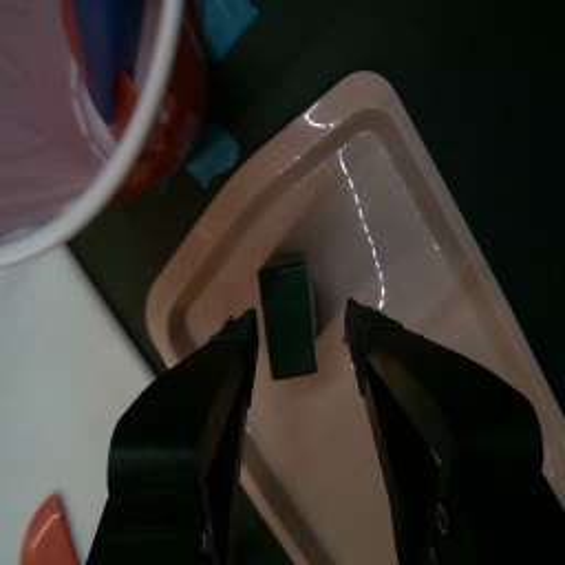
Question: Estimate the camera's range to the pink tray at pixel <407, 268>. Reply in plain English.
Answer: That's 188 millimeters.

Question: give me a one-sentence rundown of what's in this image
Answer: A dark two-fingered gripper is positioned over a pinkish tray with a dark green rectangular block in it, with a translucent white-rimmed container, some blue tape and a white surface off to the left.

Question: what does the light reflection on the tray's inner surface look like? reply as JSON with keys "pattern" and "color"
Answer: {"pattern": "dotted curved line", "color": "white"}

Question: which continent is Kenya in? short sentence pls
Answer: Kenya is in Africa.

Question: What's the distance from my viewpoint to point <38, 385>? Reply in plain English.
Answer: Depth: 206 millimeters.

Question: how far between the pink tray at pixel <407, 268> and point <338, 221>
Reply in plain English.
Answer: Close to 42 millimeters.

